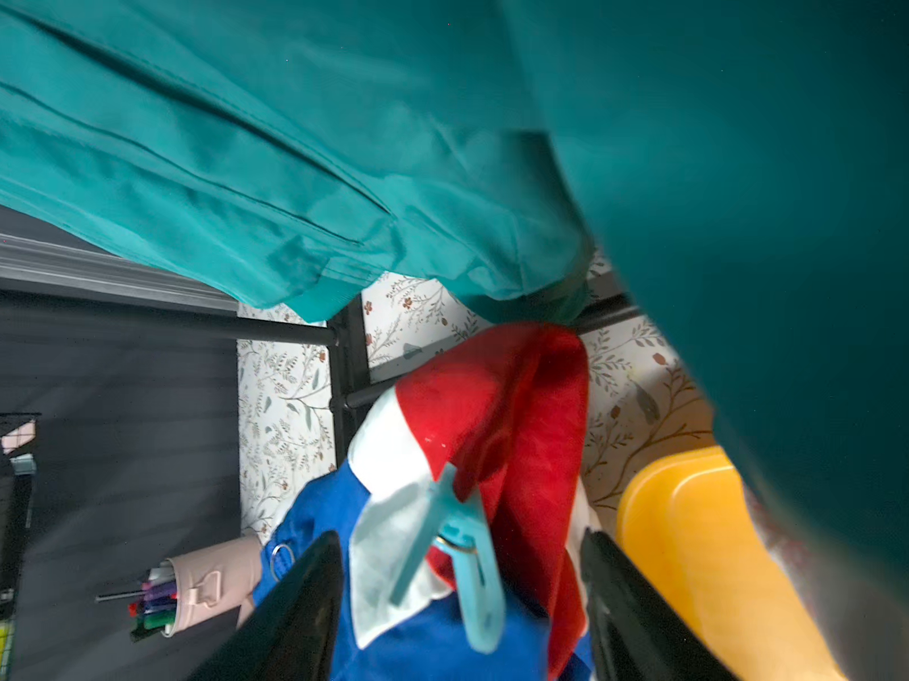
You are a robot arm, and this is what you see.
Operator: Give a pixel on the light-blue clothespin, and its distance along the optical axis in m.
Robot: 474,566, 0.123 m
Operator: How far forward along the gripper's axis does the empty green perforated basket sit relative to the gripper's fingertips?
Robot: not visible
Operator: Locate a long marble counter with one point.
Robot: no long marble counter visible
